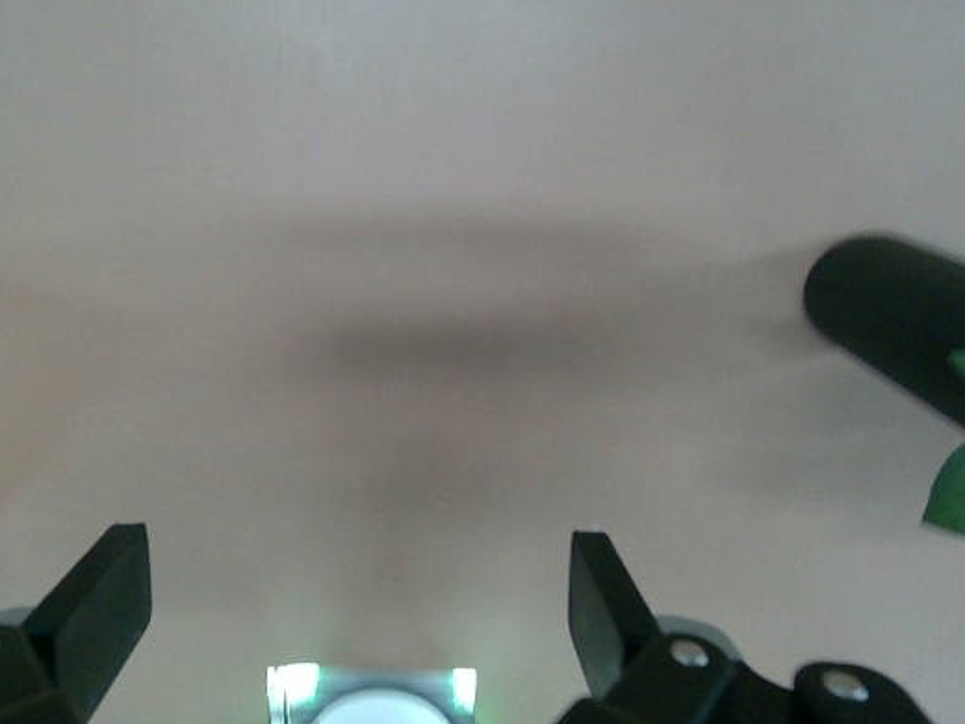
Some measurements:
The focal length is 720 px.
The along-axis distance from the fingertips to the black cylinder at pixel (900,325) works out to 283 millimeters.
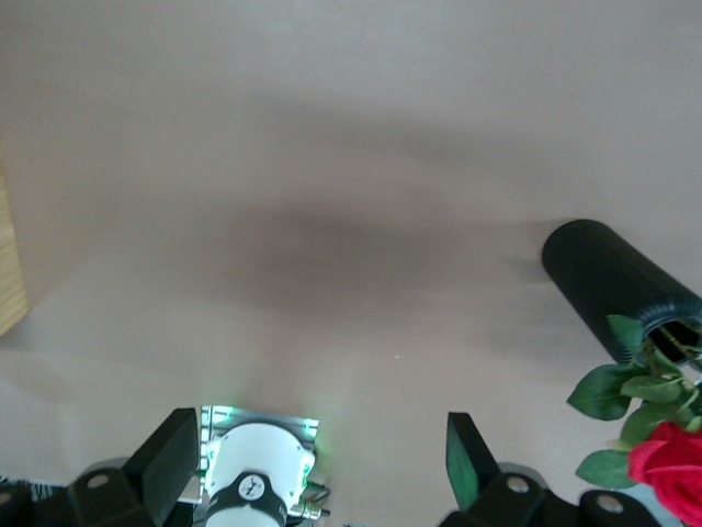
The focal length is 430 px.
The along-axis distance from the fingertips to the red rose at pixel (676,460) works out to 114 millimeters.
